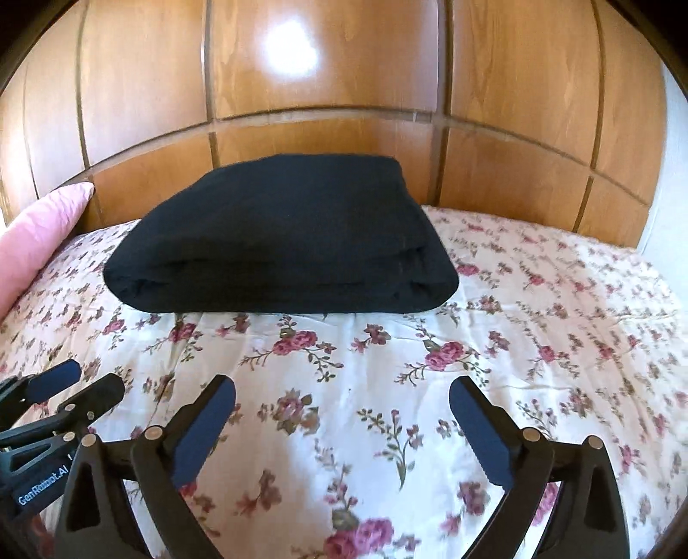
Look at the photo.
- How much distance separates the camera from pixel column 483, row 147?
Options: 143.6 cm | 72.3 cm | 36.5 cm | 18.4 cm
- 36.5 cm
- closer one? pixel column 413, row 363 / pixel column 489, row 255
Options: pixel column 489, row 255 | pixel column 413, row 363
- pixel column 413, row 363
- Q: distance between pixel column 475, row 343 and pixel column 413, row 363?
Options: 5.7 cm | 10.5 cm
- 5.7 cm
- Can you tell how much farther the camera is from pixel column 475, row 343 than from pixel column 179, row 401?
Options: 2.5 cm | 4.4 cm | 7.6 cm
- 4.4 cm
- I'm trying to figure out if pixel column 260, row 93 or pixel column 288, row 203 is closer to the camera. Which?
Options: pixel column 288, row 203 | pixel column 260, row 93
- pixel column 288, row 203
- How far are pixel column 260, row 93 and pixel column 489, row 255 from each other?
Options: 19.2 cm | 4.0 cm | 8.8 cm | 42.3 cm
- 42.3 cm
